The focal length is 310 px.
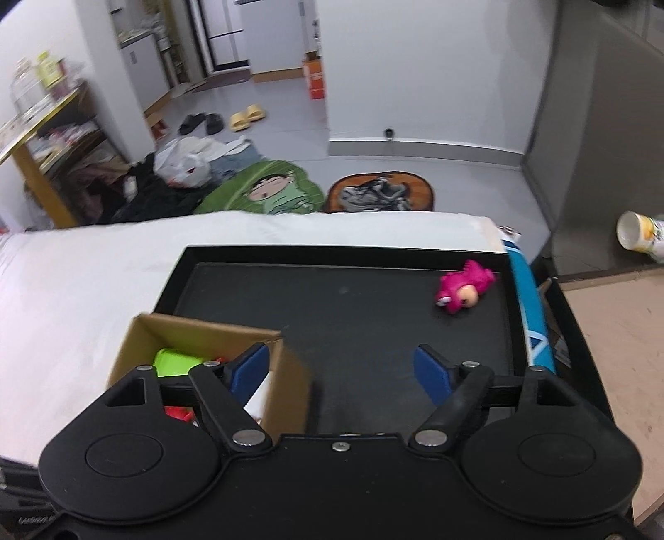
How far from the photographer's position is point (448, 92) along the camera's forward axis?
3.481 ft

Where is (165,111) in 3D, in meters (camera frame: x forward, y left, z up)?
(2.044, 1.515, 1.389)

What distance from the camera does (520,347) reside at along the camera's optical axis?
274 millimetres

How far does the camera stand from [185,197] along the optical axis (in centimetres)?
114.5

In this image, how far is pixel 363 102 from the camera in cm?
116.8

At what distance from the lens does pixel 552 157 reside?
0.975m

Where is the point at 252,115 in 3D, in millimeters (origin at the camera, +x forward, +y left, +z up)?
(1611, 539, 946)

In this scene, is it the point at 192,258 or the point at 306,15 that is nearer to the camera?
the point at 192,258

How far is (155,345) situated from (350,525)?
0.300 m

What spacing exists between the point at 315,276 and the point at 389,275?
0.300 ft

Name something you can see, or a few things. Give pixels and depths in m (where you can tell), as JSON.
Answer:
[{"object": "box", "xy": [286, 394], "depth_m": 0.216}, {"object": "paper cup", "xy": [639, 230]}, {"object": "pink toy", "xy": [462, 293], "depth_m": 0.305}]

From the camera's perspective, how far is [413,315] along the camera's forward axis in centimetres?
33.4

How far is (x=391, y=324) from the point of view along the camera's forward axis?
13.00 inches

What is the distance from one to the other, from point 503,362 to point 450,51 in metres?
1.166

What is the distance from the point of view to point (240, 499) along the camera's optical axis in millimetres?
39

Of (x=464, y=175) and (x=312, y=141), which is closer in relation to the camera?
(x=464, y=175)

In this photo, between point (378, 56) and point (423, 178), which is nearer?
point (378, 56)

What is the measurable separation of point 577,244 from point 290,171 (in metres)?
1.155
